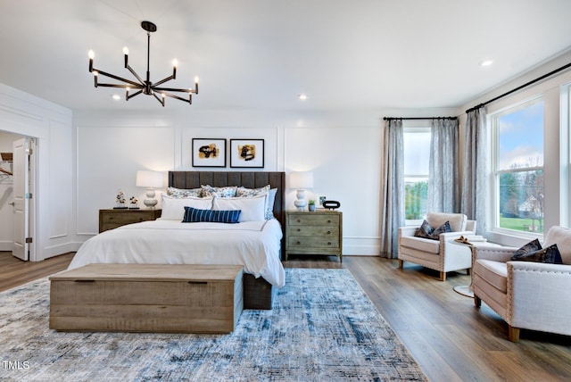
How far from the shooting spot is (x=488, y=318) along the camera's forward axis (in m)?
2.39

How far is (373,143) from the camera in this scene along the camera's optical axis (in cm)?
471

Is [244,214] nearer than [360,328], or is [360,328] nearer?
[360,328]

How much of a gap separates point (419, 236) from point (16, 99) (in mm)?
6152

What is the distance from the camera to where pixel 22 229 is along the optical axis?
4.30 metres

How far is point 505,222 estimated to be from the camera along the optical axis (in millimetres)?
3668

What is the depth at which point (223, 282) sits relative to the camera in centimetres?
201

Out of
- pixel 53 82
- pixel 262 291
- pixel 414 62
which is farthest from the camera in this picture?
pixel 53 82

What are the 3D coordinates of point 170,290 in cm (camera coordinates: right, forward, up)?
(-86, 202, -75)

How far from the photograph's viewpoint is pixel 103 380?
1538 mm

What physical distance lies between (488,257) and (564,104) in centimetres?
182

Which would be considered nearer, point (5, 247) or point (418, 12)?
point (418, 12)

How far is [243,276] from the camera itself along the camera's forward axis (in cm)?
246

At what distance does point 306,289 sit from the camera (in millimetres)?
3012

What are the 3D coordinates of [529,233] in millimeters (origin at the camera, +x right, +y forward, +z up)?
(3014, 3311, -524)

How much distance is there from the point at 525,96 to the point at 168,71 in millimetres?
4294

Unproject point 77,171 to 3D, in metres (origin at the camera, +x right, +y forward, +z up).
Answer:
(-3.70, 4.77, 0.34)

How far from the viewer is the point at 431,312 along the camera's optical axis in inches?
97.7

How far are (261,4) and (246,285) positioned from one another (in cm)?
233

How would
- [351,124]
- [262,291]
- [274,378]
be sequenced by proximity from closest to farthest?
1. [274,378]
2. [262,291]
3. [351,124]

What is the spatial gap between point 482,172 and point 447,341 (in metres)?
2.76

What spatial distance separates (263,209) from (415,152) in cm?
293

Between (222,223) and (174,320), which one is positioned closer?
(174,320)
